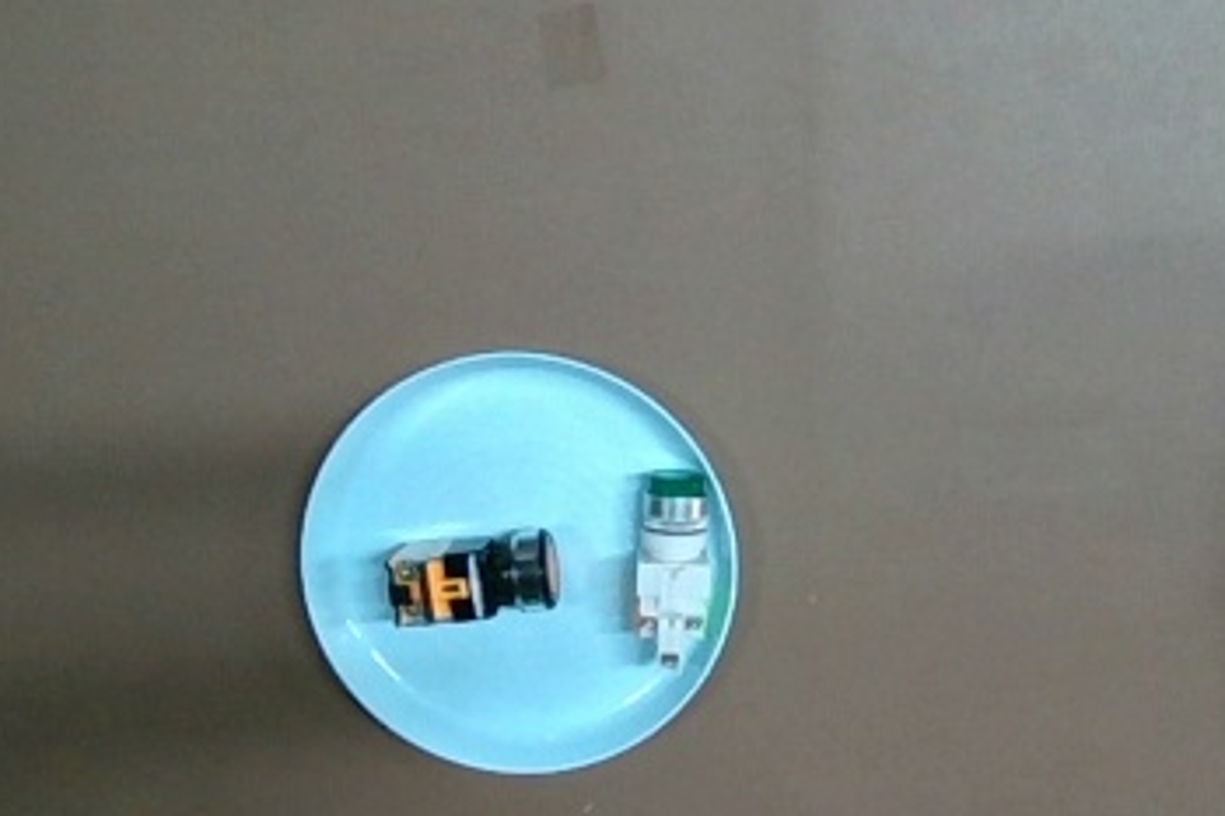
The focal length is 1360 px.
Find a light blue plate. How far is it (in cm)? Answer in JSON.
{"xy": [488, 443], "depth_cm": 57.9}
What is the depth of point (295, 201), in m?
0.557
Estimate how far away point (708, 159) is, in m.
0.556
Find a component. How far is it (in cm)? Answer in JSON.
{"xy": [442, 579], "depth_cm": 56.2}
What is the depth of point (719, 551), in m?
0.577
